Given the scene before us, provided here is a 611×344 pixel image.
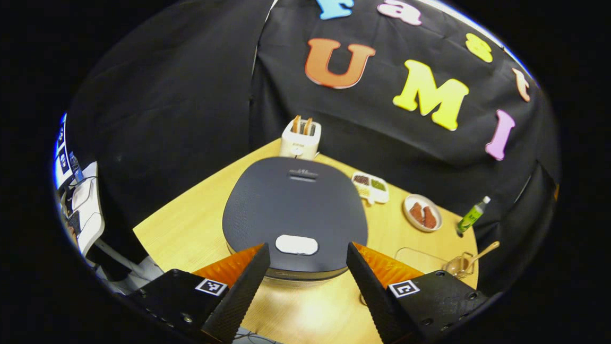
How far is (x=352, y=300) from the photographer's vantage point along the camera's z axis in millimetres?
237

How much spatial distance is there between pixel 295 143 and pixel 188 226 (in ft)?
1.267

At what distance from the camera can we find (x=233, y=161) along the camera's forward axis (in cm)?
93.8

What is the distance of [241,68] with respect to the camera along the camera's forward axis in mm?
638

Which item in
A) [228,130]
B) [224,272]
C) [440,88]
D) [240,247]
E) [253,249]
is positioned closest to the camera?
[224,272]

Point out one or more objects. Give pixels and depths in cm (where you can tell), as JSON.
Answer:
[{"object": "wooden table", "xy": [188, 232], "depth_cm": 30.9}, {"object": "divided white dish", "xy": [371, 186], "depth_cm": 58.4}, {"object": "white toaster", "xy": [301, 137], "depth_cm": 48.2}, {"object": "clear tray", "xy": [419, 258]}, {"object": "green-labelled bottle", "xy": [472, 215]}, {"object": "clear chopstick holder", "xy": [460, 265]}]

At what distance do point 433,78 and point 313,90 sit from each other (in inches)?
22.54

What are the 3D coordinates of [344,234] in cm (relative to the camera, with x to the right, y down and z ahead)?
(4.9, 9.0, 19.8)

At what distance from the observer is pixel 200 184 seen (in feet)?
1.480

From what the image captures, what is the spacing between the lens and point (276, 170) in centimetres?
29.2

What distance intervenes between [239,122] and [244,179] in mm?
704

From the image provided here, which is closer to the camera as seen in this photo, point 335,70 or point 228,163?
point 335,70

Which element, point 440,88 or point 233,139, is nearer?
point 440,88

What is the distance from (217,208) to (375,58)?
86.7 centimetres

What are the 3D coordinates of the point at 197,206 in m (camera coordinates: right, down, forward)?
(-0.292, 0.102, 0.383)

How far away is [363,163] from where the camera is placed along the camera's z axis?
787 millimetres

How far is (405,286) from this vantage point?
56 millimetres

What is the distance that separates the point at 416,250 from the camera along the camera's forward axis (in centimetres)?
36.2
